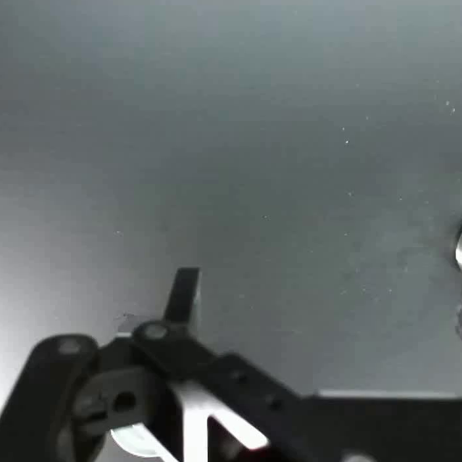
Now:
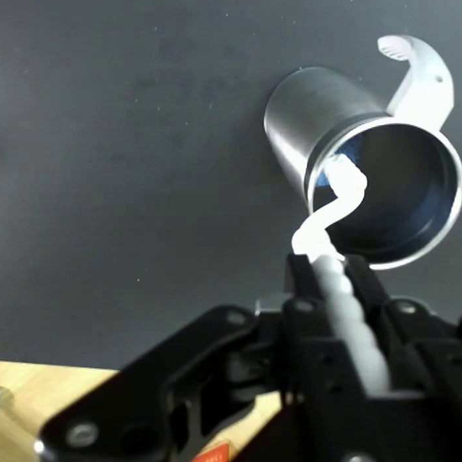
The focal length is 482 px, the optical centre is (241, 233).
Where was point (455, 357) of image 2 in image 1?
on the gripper
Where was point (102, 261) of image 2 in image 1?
hidden
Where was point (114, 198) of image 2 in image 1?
[347, 369]
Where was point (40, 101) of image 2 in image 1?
[269, 324]
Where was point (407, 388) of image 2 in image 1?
on the gripper
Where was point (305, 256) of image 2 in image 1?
moved
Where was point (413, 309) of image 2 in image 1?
on the gripper
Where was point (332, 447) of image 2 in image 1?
on the gripper
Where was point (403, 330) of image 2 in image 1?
on the gripper
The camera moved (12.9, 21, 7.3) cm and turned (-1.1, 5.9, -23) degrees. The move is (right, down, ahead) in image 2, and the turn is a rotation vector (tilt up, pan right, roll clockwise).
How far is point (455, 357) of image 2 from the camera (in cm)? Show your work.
In image 1: it moves with the camera, so can't triangulate
Estimated depth ≈ 9.9 cm
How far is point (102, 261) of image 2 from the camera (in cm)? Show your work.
In image 1: hidden, so can't triangulate
Estimated depth ≈ 53.0 cm
